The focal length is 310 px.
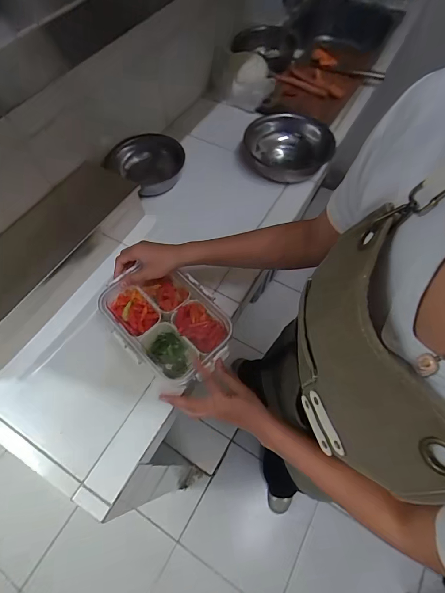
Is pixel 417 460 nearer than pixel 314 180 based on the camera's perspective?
Yes

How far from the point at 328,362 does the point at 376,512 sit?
0.230 metres

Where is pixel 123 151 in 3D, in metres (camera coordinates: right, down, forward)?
(-0.243, -0.354, 0.762)

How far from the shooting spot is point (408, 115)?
0.838 feet

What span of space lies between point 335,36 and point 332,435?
1.634 metres

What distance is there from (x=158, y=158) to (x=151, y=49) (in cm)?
40.7

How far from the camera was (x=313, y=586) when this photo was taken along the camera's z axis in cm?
110.9

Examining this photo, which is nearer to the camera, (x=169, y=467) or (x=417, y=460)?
(x=417, y=460)

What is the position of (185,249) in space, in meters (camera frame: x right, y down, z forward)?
(-0.064, -0.080, 0.536)

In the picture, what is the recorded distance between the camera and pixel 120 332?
1.722 ft

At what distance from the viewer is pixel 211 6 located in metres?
0.842

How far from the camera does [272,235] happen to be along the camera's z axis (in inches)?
19.99

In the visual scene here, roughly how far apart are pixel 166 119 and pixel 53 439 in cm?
123.6

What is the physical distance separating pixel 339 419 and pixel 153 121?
1341 mm

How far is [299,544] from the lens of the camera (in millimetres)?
1170

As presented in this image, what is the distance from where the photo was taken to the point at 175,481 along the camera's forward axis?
4.106 feet

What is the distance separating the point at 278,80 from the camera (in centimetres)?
96.9

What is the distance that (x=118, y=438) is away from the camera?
1.699 feet

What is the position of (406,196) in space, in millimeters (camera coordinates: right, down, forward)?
(149, -81, 254)

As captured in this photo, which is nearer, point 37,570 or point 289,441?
point 289,441

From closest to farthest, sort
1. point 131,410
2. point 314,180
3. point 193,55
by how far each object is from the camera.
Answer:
point 131,410, point 314,180, point 193,55

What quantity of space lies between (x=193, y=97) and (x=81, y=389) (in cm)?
118.3

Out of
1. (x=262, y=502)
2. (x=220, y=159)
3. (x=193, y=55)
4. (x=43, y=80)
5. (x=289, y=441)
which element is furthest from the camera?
(x=262, y=502)
